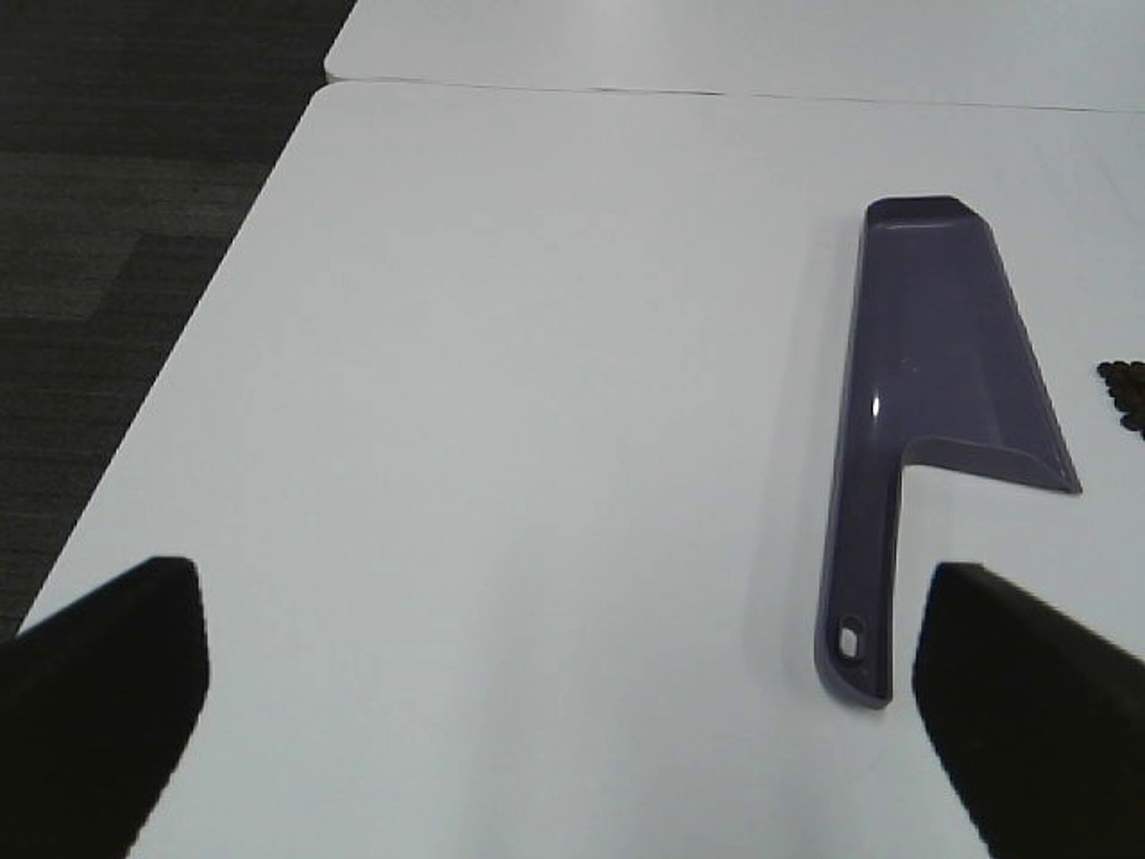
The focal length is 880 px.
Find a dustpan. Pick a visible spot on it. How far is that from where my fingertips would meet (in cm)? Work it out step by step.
Where the fingertips would meet: at (568, 622), depth: about 12.1 cm
Dustpan: at (931, 412), depth: about 45.5 cm
Forward = object depth - fingertip depth = 45.5 - 12.1 = 33.4 cm
Right of the fingertips: about 18.6 cm
Down from the fingertips: about -2.0 cm
Total distance = sqrt(forward^2 + right^2 + down^2) = sqrt(33.4^2 + 18.6^2 + (-2.0)^2) = 38.3 cm
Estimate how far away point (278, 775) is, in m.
0.344
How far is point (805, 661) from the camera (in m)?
0.374
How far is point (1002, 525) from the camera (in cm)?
41.9
